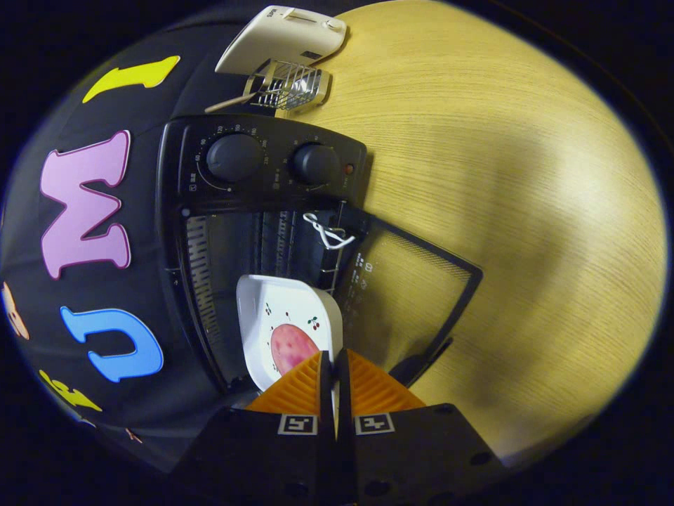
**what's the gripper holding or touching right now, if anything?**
a white dish

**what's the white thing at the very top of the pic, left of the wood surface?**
looks like a white toaster

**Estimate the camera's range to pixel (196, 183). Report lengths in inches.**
4.4 in

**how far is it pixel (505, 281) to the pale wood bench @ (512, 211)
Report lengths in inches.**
2.6 in

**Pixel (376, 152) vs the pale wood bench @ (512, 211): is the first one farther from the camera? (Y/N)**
Y

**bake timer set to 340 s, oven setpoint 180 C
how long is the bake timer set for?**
340 s

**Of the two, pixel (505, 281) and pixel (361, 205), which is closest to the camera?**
pixel (505, 281)

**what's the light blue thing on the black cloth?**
a letter U

